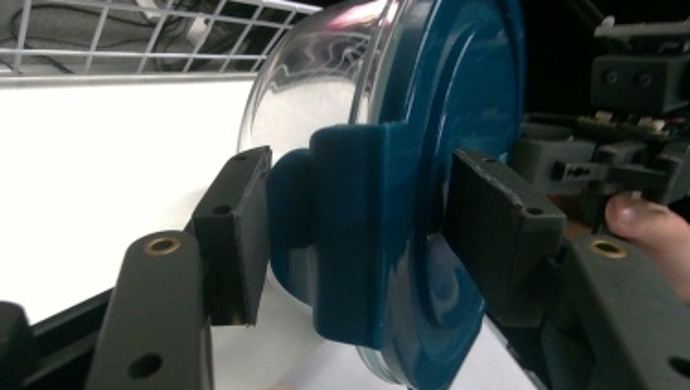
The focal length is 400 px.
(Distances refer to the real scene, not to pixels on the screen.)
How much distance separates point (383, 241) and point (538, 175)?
0.103 meters

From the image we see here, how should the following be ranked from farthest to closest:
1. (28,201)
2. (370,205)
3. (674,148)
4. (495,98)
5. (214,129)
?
(214,129)
(28,201)
(674,148)
(495,98)
(370,205)

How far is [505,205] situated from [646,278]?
0.027 meters

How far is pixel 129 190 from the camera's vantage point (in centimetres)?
36.7

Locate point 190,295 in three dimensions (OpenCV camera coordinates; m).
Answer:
(-0.024, 0.016, 0.061)

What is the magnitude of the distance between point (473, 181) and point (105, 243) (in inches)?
12.62

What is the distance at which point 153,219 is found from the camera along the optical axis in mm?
361

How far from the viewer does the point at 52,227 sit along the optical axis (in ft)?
0.997

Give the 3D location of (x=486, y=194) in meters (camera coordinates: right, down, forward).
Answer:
(0.033, 0.000, 0.094)

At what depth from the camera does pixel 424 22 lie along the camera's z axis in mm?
99

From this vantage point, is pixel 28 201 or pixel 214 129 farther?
pixel 214 129

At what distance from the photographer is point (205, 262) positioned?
79mm

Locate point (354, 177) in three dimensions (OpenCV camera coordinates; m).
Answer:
(0.002, -0.004, 0.094)

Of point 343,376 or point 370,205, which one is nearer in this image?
point 370,205

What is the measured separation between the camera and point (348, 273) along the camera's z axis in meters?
0.101

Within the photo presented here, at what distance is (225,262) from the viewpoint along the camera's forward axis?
8.0cm

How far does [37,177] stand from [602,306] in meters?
0.394

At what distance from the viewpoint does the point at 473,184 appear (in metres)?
0.100

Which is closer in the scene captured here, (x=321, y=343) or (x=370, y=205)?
(x=370, y=205)

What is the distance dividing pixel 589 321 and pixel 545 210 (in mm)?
24

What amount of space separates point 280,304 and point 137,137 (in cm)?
23.0

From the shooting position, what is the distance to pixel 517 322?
0.087 meters

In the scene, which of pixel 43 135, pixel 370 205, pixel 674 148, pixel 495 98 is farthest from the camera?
pixel 43 135
